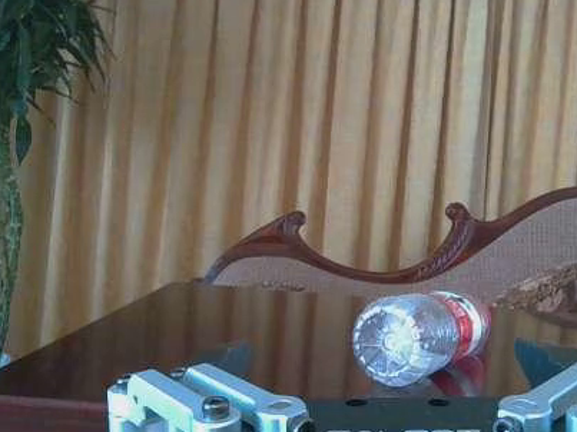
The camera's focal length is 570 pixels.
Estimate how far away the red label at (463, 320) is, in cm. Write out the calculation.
Physical span ≈ 5.3 cm
Edge pixels: (454, 293), (473, 351)
Span in the image = sqrt((473 - 454)^2 + (351 - 293)^2) = 61 px
Distance = focal length * physical span / span in the image = 570 * 5.3 / 61 = 49.5 cm
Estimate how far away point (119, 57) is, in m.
2.441
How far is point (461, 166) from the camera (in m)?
2.482
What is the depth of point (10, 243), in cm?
184.0
